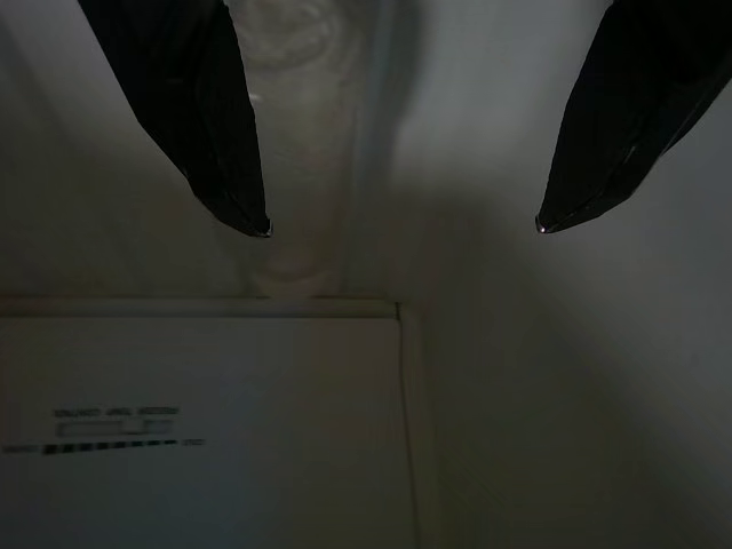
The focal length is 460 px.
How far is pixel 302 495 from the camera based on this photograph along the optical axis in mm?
259

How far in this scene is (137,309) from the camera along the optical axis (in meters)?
0.284

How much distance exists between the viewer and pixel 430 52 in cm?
14.8

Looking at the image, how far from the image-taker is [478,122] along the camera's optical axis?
17.6 centimetres

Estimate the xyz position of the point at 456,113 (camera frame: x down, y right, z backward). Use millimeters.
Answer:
(-64, 35, -172)

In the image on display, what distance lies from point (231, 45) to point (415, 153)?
0.124 meters

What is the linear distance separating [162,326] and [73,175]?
0.403 ft

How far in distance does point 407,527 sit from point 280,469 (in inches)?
3.20

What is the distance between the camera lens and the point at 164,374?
0.274 meters

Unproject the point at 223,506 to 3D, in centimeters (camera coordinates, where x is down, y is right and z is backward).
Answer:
(12.5, -7.9, -25.0)

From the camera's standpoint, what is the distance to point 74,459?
0.246m

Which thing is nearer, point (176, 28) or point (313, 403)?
point (176, 28)

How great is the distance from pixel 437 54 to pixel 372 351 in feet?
0.652

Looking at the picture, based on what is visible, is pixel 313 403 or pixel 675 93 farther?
pixel 313 403

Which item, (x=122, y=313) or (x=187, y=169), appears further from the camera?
(x=122, y=313)

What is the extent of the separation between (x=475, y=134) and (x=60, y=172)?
0.170 m

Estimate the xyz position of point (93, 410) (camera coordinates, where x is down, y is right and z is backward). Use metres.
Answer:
(0.074, -0.157, -0.258)

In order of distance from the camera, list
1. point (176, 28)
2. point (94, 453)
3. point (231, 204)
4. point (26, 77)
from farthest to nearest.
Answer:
point (94, 453) > point (26, 77) > point (231, 204) > point (176, 28)

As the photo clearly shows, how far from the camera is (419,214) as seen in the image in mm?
230

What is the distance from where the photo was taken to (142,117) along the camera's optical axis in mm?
69

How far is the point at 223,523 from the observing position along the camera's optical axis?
24.6cm

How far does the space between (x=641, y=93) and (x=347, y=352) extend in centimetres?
25.0

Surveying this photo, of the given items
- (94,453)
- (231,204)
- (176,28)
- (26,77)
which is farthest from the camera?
(94,453)
